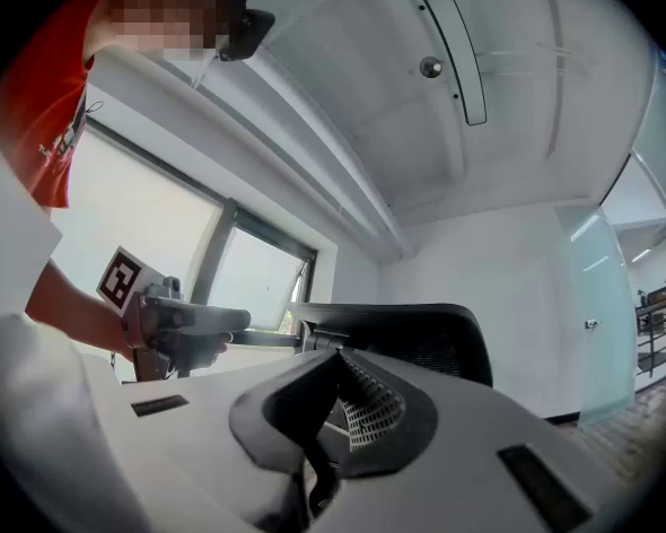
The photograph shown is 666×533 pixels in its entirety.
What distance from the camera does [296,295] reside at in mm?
1695

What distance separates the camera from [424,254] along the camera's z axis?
2.296 meters

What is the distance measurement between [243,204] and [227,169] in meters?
0.340

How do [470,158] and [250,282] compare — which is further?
[470,158]

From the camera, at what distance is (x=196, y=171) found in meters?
0.907

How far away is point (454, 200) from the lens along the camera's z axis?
7.401ft

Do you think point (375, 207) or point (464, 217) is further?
point (464, 217)

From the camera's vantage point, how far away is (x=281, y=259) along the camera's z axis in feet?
5.218

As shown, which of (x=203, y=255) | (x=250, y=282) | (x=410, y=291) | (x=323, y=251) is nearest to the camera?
(x=203, y=255)

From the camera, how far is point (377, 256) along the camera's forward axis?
2.445 meters

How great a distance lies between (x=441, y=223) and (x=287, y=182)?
2.274 meters

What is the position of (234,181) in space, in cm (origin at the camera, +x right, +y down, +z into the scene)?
(-69.2, -58.2, 101.5)

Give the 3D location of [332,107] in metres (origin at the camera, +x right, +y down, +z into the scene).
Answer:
(-0.030, -2.019, 1.675)

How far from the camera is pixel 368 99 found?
5.094ft

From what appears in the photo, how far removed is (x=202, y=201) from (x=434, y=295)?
2645 millimetres

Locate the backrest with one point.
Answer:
(414, 337)

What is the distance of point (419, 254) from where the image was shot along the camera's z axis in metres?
2.346

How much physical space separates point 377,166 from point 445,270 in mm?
1926
